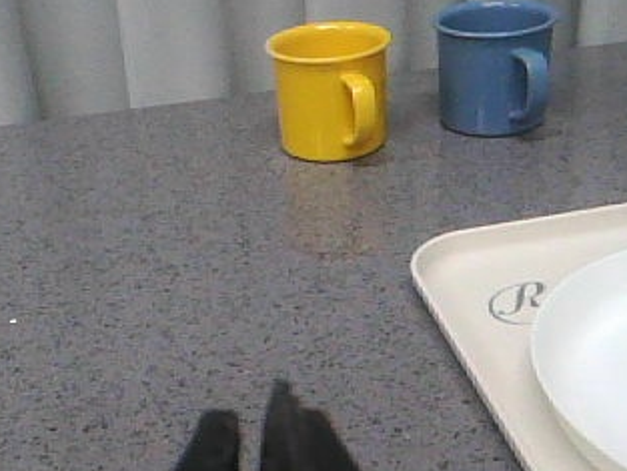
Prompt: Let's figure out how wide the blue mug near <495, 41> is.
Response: 7.0 centimetres

